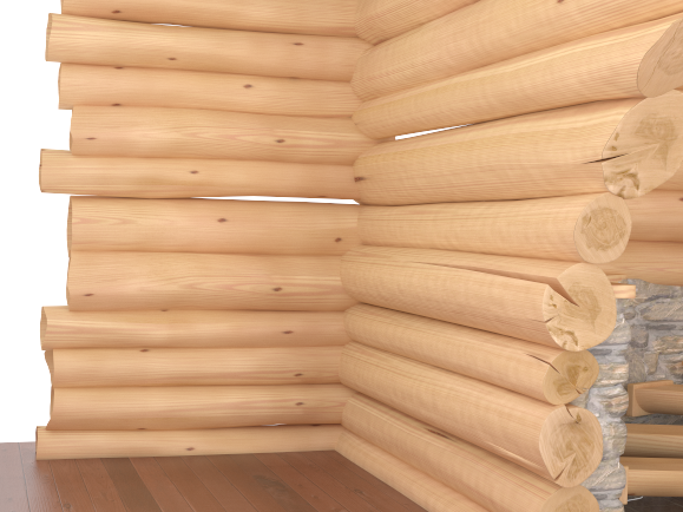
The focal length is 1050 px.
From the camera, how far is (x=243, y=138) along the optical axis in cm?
797

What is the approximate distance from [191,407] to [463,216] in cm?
271

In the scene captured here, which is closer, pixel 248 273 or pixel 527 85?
pixel 527 85

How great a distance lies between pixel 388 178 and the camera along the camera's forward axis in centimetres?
768

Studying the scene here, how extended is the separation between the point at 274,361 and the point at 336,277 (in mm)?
822

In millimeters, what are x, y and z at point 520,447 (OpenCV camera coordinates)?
(945, 1015, 5608)

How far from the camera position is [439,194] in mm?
6974

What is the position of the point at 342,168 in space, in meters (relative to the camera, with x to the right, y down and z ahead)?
(0.01, -0.70, 8.36)

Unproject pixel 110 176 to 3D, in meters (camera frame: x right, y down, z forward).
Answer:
(-1.73, -0.59, 7.72)

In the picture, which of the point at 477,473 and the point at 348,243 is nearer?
the point at 477,473

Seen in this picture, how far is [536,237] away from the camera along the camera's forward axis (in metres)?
5.72

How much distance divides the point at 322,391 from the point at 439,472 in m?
1.88

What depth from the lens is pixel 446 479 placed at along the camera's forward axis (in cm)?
658

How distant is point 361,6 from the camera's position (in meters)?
8.09

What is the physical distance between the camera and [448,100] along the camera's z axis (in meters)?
6.69

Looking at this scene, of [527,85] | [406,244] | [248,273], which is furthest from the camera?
[248,273]

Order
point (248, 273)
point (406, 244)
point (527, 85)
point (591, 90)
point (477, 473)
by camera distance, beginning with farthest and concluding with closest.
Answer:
point (248, 273) > point (406, 244) > point (477, 473) > point (527, 85) > point (591, 90)

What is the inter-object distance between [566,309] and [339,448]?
3306 millimetres

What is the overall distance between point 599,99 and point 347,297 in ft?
11.3

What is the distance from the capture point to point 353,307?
8342 millimetres

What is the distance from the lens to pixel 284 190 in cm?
822

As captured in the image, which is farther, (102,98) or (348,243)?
(348,243)

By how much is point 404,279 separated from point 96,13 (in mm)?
3022
